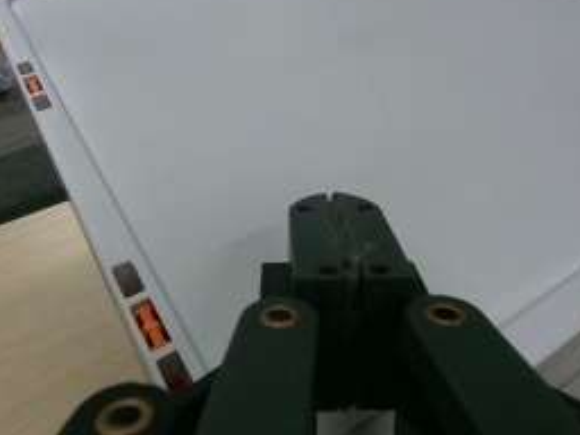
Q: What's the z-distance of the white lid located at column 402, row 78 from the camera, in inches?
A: About 6.7 inches.
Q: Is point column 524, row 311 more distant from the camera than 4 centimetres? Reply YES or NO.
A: YES.
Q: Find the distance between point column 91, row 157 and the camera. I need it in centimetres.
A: About 14.1 centimetres.
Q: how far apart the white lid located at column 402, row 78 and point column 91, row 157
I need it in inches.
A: About 4.1 inches.
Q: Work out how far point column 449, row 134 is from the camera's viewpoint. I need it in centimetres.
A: About 14.7 centimetres.
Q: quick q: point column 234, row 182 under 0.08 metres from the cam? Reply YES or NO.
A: NO.
